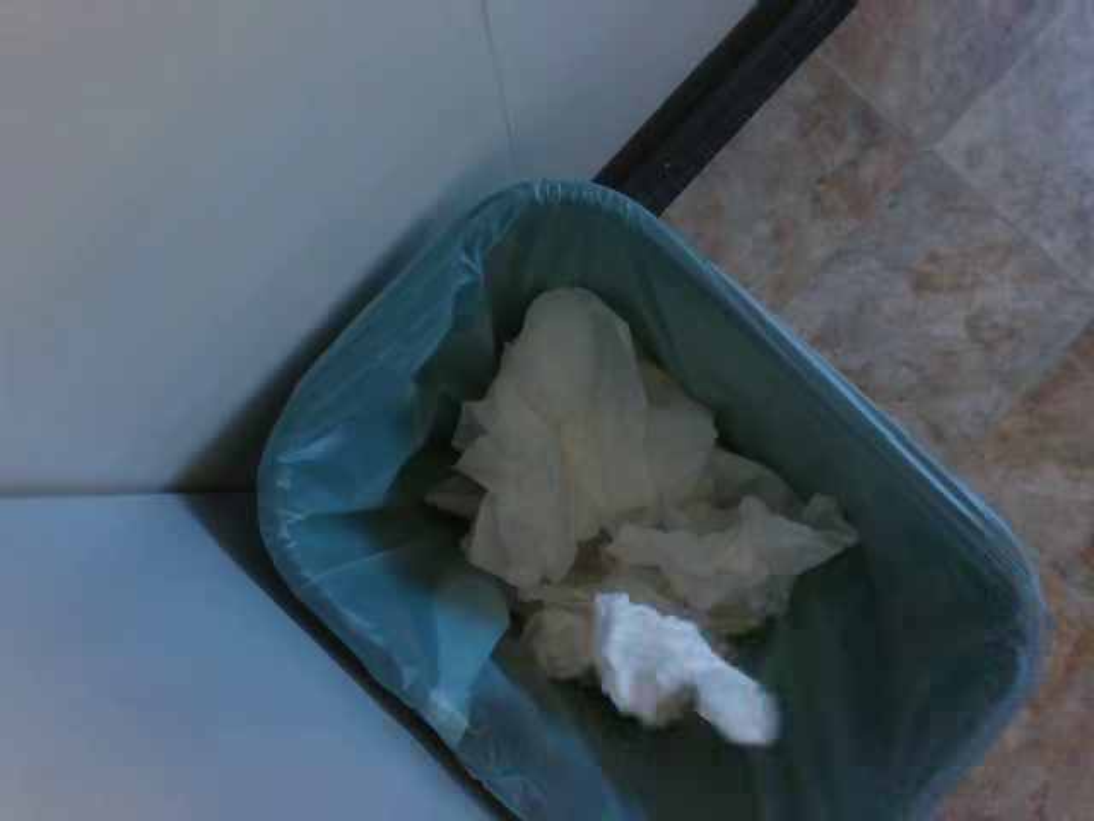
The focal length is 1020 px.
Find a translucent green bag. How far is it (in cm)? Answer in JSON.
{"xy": [901, 657], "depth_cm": 58.8}
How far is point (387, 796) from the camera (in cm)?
44.3
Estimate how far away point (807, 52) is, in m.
0.943
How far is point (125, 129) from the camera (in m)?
0.296
